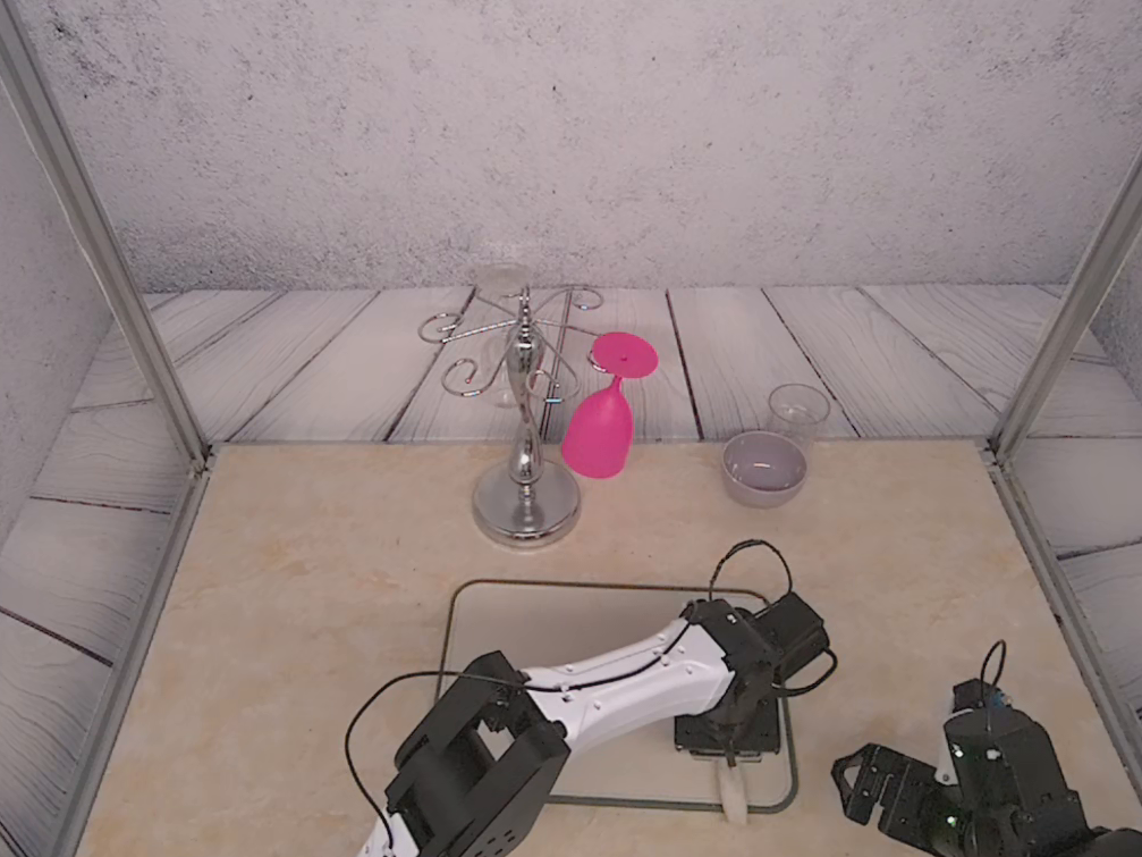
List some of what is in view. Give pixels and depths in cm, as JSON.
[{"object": "silver metal cup rack", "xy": [530, 500], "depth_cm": 115.2}, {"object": "pink plastic goblet", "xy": [598, 442], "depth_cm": 103.5}, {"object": "clear plastic cup", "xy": [801, 409], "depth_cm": 121.7}, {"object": "purple translucent bowl", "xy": [762, 468], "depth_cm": 116.7}]
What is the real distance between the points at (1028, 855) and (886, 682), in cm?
43.5
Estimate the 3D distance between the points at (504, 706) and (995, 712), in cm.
36.0
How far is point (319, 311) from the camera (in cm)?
110.6
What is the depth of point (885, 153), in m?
0.950
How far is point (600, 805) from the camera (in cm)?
89.0
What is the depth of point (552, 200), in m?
0.997
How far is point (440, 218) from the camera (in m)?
1.011
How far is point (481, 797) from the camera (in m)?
0.555
